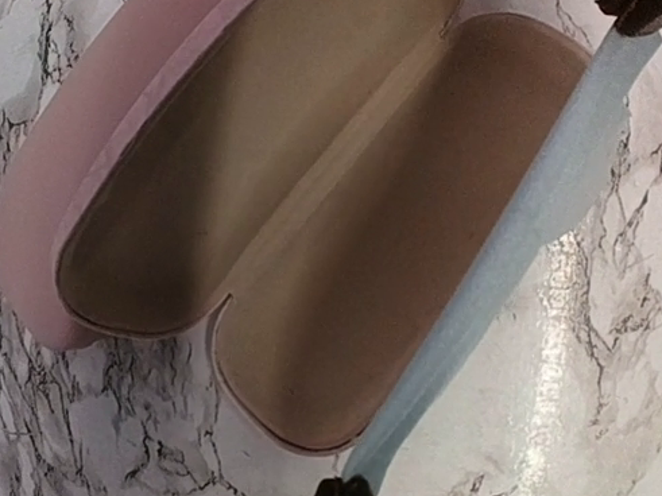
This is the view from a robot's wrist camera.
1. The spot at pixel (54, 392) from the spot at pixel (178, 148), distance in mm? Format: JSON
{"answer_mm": 139}
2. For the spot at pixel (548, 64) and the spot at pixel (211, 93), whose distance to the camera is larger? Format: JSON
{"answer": "spot at pixel (548, 64)"}
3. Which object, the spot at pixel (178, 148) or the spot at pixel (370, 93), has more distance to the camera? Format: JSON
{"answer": "spot at pixel (370, 93)"}
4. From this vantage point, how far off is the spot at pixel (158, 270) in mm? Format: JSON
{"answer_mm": 121}
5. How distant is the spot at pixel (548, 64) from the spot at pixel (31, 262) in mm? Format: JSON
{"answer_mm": 188}
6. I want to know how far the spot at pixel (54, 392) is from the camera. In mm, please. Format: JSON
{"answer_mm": 169}
